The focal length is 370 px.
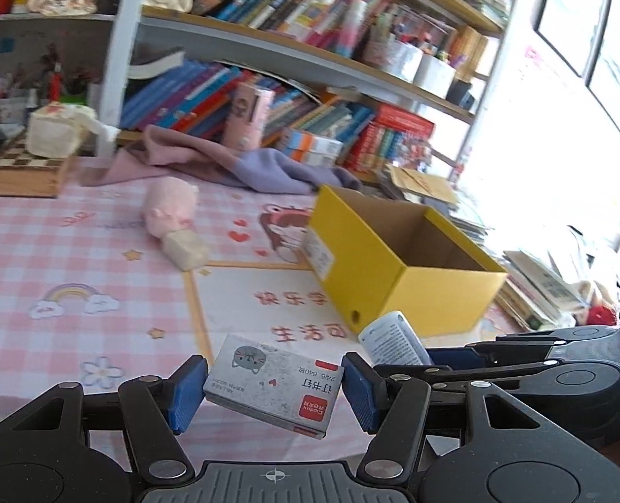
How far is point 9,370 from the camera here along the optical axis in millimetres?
234

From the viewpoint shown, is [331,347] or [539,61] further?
[539,61]

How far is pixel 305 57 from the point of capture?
2.737 ft

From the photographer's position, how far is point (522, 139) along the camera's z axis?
1.501m

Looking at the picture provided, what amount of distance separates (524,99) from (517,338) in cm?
163.8

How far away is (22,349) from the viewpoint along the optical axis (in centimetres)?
25.8

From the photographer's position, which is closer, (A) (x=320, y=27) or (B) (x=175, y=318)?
(B) (x=175, y=318)

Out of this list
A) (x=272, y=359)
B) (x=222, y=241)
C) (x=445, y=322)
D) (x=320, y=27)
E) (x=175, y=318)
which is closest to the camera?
(x=272, y=359)

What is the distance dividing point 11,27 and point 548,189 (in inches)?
96.45

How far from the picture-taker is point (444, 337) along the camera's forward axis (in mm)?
520

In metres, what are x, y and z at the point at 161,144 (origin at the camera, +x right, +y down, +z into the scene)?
(-0.290, -0.218, 0.671)

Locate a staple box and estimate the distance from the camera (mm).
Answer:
[274,391], 134 mm

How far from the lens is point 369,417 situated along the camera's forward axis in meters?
0.099

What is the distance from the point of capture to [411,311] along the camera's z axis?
1.467 ft

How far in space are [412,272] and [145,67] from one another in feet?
2.175

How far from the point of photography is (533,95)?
4.539 feet

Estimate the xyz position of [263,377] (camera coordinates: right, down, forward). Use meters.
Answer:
(-0.018, 0.049, 0.138)

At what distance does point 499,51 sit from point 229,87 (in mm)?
780
